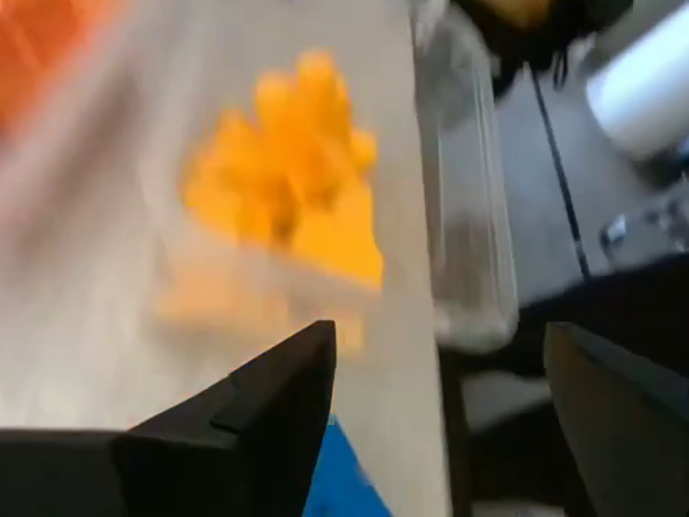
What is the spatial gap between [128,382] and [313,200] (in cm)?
16.3

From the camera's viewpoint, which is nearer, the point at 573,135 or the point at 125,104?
the point at 125,104

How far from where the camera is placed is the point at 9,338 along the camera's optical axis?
0.849 feet

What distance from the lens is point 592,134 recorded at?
2.467 meters

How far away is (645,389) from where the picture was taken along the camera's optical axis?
6.6 centimetres

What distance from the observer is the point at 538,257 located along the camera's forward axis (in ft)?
5.967

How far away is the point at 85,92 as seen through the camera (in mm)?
326

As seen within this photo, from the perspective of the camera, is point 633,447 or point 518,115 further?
point 518,115

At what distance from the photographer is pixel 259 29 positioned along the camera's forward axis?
465 mm

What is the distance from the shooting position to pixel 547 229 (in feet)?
6.351

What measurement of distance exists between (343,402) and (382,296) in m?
0.099

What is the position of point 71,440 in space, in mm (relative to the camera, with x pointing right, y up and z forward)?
(-21, -14, 38)

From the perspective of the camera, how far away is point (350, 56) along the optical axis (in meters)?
0.522

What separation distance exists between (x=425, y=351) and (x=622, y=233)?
6.863ft

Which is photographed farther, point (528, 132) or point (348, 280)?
point (528, 132)

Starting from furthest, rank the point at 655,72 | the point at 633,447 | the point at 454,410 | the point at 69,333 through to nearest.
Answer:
the point at 655,72, the point at 454,410, the point at 69,333, the point at 633,447

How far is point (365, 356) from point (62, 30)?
29.1cm

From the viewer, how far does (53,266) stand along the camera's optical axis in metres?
0.284

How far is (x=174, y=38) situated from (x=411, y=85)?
0.271 meters

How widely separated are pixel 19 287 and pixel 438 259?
324 millimetres

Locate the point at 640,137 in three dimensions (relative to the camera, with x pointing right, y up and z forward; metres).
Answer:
(1.506, 0.618, 2.232)

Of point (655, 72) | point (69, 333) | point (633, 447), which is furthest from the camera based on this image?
point (655, 72)

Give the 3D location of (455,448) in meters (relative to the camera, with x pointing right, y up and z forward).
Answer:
(0.088, -0.151, 0.360)
